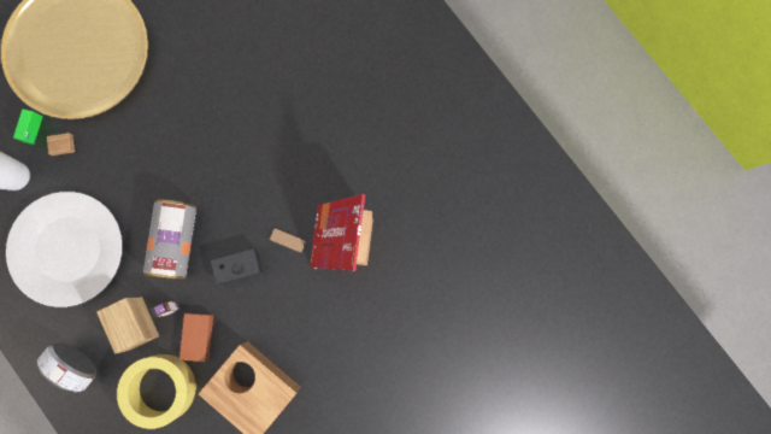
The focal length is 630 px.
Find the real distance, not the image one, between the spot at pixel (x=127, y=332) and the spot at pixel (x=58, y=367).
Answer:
10.9 centimetres
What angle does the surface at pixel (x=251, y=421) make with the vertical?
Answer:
90°
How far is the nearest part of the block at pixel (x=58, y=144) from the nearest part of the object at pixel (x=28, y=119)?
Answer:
2.5 centimetres
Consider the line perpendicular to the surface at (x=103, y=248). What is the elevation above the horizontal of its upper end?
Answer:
72°
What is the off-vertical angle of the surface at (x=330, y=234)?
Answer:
23°
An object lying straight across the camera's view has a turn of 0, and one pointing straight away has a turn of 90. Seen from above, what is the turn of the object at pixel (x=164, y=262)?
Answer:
83°
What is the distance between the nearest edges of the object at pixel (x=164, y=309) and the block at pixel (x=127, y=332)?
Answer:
2.7 centimetres
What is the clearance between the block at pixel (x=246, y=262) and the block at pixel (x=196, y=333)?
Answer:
5.2 centimetres
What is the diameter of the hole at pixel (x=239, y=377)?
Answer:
4.9 centimetres
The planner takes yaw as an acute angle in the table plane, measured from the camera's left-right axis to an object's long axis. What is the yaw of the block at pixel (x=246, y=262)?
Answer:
16°
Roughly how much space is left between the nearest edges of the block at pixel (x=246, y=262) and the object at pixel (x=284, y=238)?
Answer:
2.6 centimetres
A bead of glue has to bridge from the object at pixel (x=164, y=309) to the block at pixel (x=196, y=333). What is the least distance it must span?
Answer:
1.6 centimetres
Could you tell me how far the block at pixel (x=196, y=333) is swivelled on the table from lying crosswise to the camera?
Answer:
86°
